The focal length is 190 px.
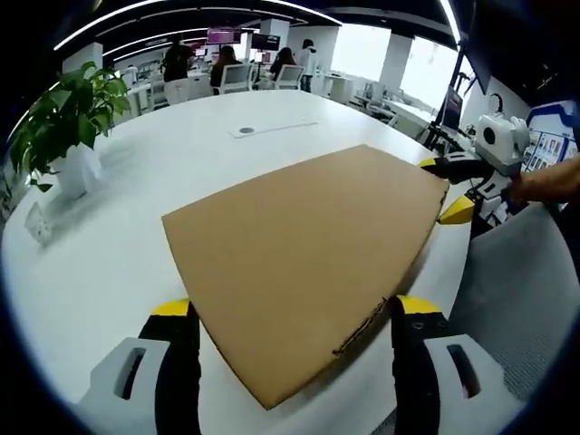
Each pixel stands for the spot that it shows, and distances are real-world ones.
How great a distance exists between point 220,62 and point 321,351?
2762 mm

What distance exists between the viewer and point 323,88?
12.536ft

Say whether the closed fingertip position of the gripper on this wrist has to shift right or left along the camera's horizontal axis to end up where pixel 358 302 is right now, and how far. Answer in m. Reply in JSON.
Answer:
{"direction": "right", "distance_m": 0.035}

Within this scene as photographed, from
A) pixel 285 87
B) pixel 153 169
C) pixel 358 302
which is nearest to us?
pixel 358 302

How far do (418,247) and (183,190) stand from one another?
33.7cm

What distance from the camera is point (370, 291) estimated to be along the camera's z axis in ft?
0.31

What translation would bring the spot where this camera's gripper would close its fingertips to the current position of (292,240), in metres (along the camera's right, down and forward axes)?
(0.000, -0.036, -0.007)

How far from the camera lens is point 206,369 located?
4.98 inches

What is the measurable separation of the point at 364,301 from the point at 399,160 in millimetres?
206

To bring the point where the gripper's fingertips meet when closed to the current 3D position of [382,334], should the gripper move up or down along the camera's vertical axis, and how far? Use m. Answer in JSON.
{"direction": "down", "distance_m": 0.087}

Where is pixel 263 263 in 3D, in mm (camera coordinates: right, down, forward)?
(-19, 26, 103)

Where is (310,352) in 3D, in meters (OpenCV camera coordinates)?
(0.006, 0.061, 0.069)

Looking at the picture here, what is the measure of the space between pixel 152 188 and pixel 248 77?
8.832ft

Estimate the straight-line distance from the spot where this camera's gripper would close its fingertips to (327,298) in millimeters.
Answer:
39

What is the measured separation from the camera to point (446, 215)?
160 millimetres

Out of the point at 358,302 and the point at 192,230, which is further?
the point at 192,230

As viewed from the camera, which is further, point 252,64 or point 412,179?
point 252,64

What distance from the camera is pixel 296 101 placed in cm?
79.0

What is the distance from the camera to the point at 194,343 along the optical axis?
67mm

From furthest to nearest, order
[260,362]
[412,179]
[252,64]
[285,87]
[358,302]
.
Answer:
1. [285,87]
2. [252,64]
3. [412,179]
4. [358,302]
5. [260,362]

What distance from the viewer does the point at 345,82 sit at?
3.69 meters

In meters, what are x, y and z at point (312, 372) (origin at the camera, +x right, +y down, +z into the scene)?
(0.007, 0.068, 0.063)

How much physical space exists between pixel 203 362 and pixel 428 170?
363 mm

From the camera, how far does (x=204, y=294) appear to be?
0.09 meters

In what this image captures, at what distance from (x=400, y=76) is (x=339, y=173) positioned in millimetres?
5234

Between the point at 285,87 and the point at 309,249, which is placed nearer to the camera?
the point at 309,249

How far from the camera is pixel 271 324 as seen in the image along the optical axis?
0.257ft
